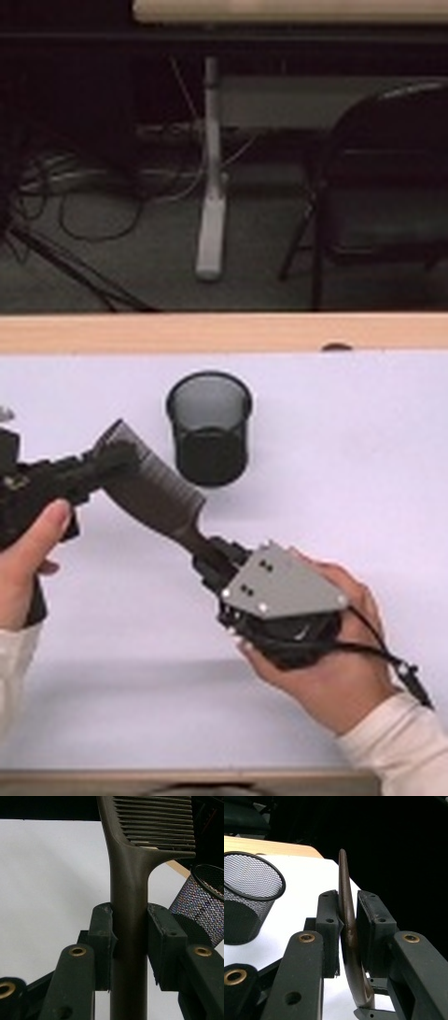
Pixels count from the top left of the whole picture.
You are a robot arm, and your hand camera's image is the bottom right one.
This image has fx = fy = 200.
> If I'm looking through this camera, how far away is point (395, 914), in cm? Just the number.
126.0
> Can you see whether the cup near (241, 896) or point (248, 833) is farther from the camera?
point (248, 833)
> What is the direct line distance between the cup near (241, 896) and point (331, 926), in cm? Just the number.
17.3
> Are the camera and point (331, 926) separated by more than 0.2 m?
No
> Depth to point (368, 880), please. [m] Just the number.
1.362
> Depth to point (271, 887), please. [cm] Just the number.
29.3
